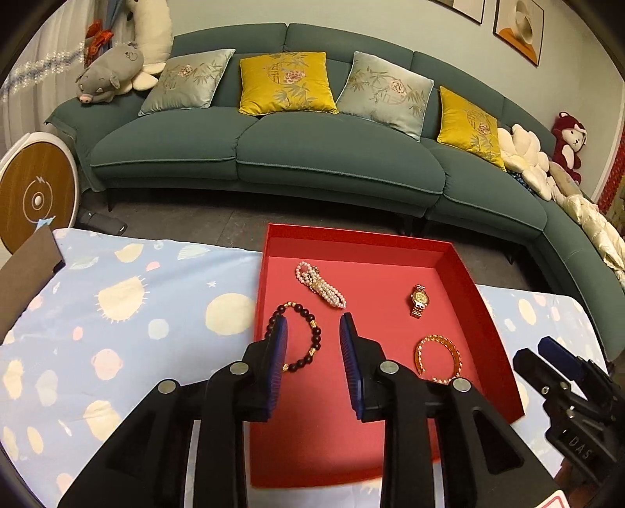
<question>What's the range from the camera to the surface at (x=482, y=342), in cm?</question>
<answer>About 21.2 centimetres.</answer>
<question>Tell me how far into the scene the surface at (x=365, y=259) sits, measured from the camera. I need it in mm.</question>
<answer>About 299 millimetres.</answer>
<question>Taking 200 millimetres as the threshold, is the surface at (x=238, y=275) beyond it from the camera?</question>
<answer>Yes.</answer>
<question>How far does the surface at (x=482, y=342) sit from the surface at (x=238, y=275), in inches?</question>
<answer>About 11.4 inches.</answer>
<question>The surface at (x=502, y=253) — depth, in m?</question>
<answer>About 1.091 metres.</answer>
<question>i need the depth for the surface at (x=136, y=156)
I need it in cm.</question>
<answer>About 63.1 centimetres.</answer>
